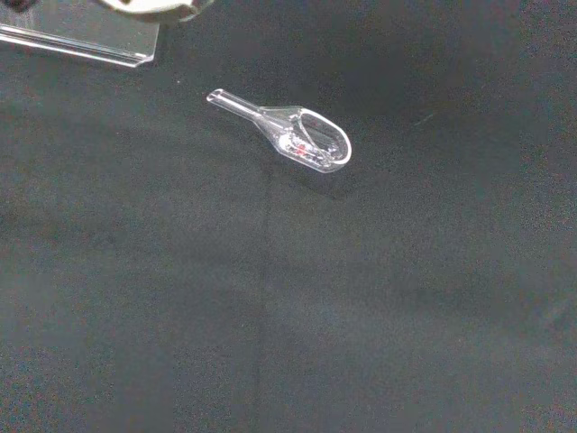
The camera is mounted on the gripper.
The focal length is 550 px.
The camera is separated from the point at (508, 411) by 0.337 metres.
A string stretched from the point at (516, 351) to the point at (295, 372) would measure 0.153 metres.
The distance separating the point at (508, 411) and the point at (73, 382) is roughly 0.250 metres.
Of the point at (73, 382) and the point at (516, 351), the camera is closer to the point at (73, 382).
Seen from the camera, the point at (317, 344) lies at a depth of 0.322 metres.
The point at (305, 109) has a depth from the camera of 0.385 metres.
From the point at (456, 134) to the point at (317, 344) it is 0.232 metres.
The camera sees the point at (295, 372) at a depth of 0.309 metres.
